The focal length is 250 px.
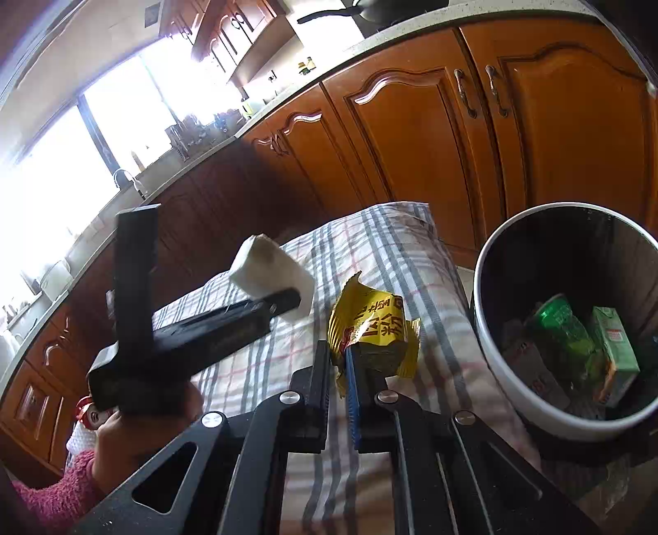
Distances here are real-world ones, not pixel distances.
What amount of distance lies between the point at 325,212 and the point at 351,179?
13.14 inches

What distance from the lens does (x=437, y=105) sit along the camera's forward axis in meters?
0.434

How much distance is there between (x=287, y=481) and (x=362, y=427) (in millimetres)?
121

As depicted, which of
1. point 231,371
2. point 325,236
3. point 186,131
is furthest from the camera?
point 186,131

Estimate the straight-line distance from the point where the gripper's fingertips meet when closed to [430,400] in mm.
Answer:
68

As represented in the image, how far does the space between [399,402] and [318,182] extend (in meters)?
1.071

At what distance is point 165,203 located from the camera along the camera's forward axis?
1.155m

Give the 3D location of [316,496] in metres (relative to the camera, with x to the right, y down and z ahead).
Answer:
(-0.011, 0.133, 0.115)

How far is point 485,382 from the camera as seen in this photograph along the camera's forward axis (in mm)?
122

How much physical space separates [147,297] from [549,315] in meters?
0.267

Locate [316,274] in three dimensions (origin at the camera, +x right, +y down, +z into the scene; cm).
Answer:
(-2.1, -0.9, 30.0)

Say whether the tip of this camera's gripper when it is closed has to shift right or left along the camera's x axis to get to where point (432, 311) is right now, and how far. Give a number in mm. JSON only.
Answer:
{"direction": "right", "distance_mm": 69}

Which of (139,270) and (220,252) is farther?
(220,252)

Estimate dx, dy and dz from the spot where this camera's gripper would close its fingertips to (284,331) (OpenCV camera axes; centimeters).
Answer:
(-5.3, 1.5, 12.5)

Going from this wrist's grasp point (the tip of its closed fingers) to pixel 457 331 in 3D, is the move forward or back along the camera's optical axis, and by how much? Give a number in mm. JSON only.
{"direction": "forward", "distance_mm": 25}

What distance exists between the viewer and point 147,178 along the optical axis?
4.359 ft

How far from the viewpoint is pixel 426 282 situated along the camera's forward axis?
196mm

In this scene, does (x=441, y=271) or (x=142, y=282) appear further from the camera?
(x=441, y=271)

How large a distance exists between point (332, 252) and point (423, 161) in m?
0.466

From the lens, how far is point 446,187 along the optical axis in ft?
1.971

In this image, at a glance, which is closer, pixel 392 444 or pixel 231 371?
pixel 392 444

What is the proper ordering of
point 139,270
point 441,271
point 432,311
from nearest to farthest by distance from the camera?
point 139,270 → point 432,311 → point 441,271

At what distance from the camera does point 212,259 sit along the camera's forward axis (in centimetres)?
140.9

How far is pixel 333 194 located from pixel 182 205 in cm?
88.7

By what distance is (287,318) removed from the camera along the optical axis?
0.235m

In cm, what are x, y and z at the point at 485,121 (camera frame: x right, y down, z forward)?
(31.1, -33.2, 37.8)

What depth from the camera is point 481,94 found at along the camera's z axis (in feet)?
1.107
